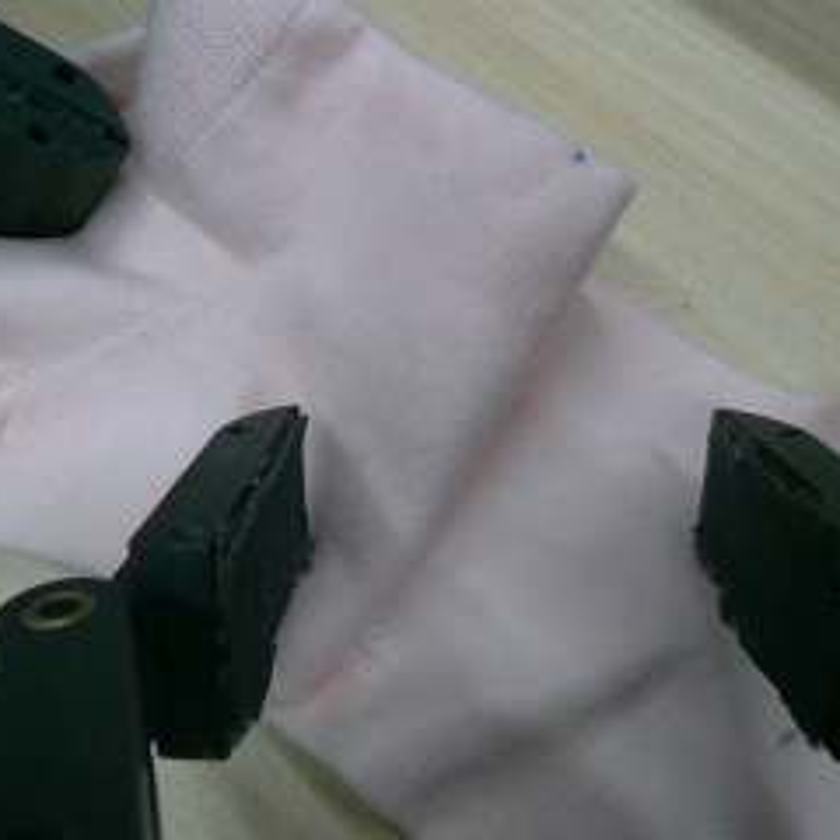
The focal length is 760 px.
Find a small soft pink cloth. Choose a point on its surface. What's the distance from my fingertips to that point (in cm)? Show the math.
Where the fingertips would meet: pixel (500, 463), depth ≈ 11.2 cm
Small soft pink cloth: pixel (334, 250), depth ≈ 10.6 cm
Forward = object depth − fingertip depth = 10.6 − 11.2 = -0.6 cm
Right of the fingertips ≈ -2.4 cm
Down from the fingertips ≈ -3.0 cm
Total distance = √(forward² + right² + down²) = √((-0.6)² + (-2.4)² + (-3.0)²) = 3.9 cm
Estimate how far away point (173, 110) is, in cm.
10.8
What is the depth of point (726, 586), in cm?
8.7
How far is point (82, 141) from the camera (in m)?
0.105
